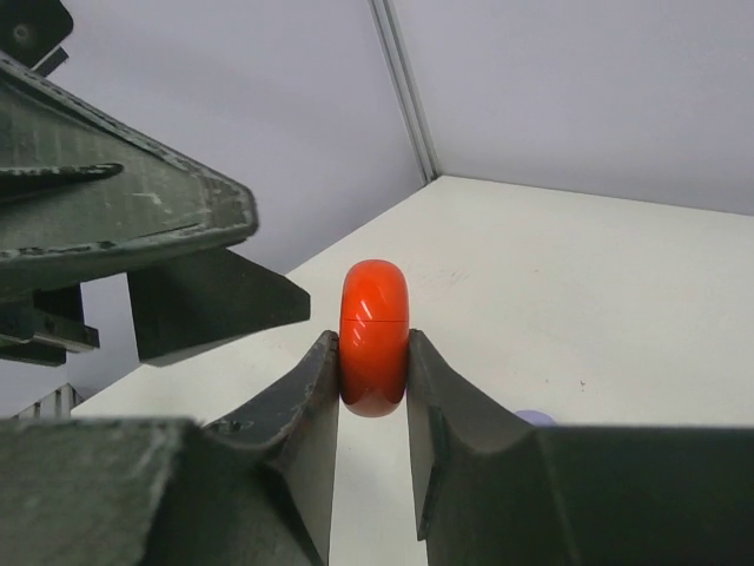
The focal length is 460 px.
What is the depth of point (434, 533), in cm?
7.9
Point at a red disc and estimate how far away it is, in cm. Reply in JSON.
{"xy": [372, 344], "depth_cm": 12.2}
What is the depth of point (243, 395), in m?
0.511
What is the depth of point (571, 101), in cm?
58.9
